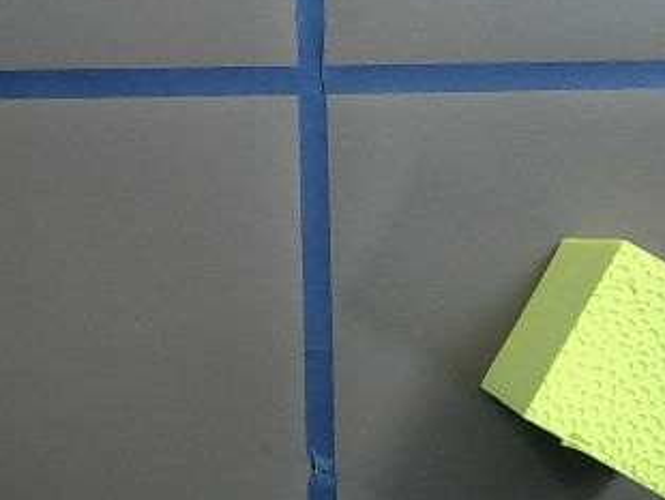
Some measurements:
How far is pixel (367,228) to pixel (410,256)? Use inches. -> 0.7 inches
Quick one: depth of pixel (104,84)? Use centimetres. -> 33.9 centimetres
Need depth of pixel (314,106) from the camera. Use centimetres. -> 34.5 centimetres
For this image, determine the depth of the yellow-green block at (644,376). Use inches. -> 11.5 inches
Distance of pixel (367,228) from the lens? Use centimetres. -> 34.7 centimetres
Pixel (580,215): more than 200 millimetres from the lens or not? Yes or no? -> yes
